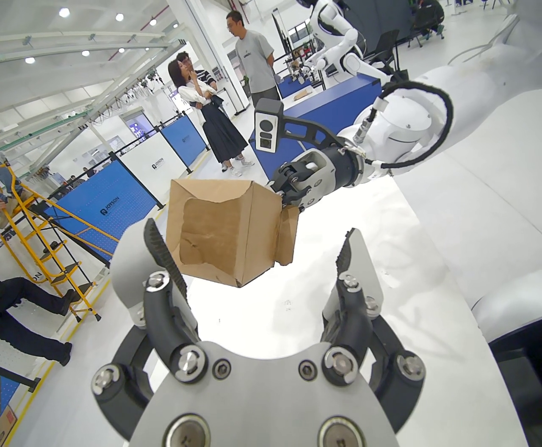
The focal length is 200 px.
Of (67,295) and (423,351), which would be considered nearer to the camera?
(423,351)

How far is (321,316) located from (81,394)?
6.639 ft

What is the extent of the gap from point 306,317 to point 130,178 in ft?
12.20

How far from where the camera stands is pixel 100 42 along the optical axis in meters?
3.55

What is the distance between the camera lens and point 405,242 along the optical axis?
388 millimetres

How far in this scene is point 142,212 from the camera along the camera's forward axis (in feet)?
10.75

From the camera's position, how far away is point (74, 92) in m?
4.36

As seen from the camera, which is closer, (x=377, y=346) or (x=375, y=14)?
(x=377, y=346)

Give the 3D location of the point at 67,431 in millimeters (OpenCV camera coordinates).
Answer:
(-1315, 1355, 1142)

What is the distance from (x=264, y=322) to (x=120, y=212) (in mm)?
3337

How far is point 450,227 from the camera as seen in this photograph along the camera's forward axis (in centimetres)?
104.6

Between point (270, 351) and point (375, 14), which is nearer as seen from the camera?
point (270, 351)

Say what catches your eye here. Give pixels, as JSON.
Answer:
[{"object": "carton", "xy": [220, 231]}]

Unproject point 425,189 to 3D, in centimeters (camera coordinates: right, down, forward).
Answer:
(108.4, -26.4, 131.4)

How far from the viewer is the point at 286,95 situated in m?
2.62

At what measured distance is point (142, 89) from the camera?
4.99m

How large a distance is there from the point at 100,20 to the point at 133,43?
27.17 inches

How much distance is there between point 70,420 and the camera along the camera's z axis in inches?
47.22
